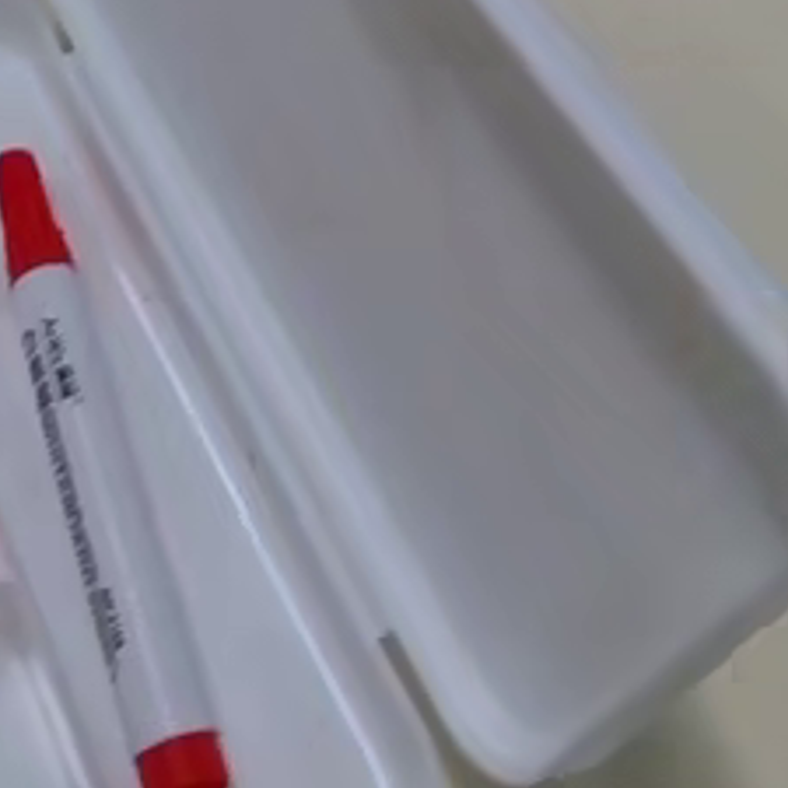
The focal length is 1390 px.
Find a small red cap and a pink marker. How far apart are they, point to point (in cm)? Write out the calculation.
Small red cap: at (183, 768), depth: about 20.4 cm
Pink marker: at (138, 618), depth: about 21.9 cm
Gap across the image: about 2.0 cm
Depth gap = 21.9 - 20.4 = 1.5 cm
Distance = sqrt(gap across the image^2 + depth gap^2) = sqrt(2.0^2 + 1.5^2) = 2.5 cm
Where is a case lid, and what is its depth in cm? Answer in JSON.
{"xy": [513, 358], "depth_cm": 19.1}
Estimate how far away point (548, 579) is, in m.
0.190
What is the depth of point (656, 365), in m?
0.166
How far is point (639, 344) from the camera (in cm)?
16.8
